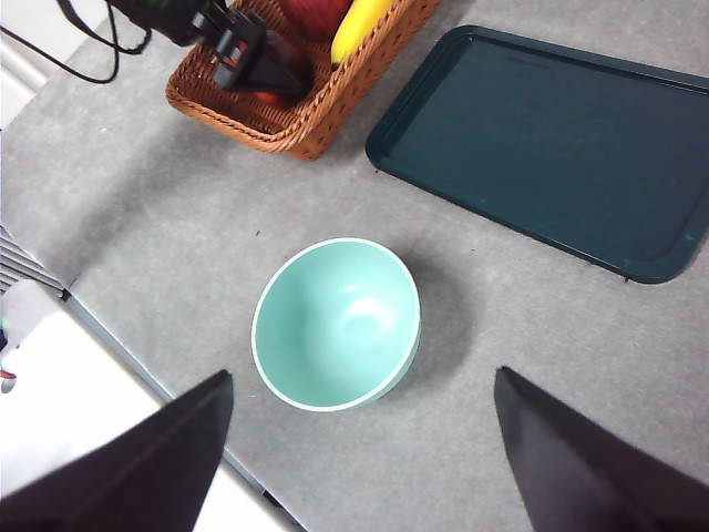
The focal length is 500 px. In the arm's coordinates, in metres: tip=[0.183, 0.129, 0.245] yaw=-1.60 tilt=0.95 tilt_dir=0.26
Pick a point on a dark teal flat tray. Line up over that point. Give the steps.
Dark teal flat tray: at (554, 145)
Where the gripper would land: (500, 487)
Offset right in the image ≈ 0.074 m
Offset up in the image ≈ 0.237 m
Image right, in the arm's axes = (cos(yaw), sin(yaw)) = (cos(-1.60), sin(-1.60)) = (-0.029, -1.000)
Image up, in the arm's axes = (-sin(yaw), cos(yaw)) = (1.000, -0.029)
Move = offset right × image right + offset up × image up = 0.074 × (-0.029, -1.000) + 0.237 × (1.000, -0.029) = (0.235, -0.081) m
Goal = tip + move = (0.183, 0.129) + (0.235, -0.081) = (0.418, 0.048) m
Distance to move = √(0.235² + (-0.081)²) = 0.249 m
Already lined up (within 0.02 m)? 0.249 ≥ 0.02, so no
